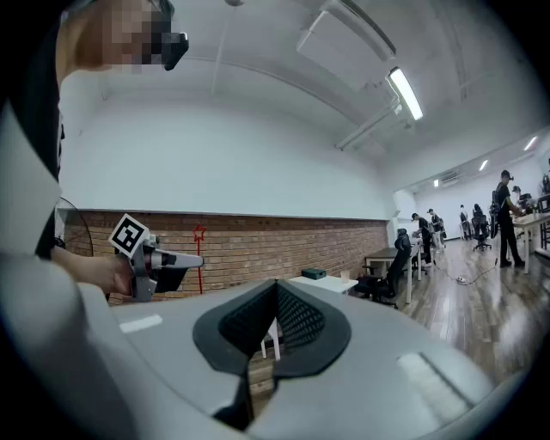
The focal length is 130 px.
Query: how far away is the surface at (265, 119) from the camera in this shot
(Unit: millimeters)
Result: 1508 mm
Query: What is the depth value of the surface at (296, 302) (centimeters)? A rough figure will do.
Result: 8 cm
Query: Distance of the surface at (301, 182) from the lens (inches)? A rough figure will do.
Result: 59 in
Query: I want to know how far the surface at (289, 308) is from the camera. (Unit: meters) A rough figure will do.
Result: 0.08 m
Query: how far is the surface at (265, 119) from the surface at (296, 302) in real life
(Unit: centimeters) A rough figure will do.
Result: 200 cm
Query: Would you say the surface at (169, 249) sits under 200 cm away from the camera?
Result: Yes
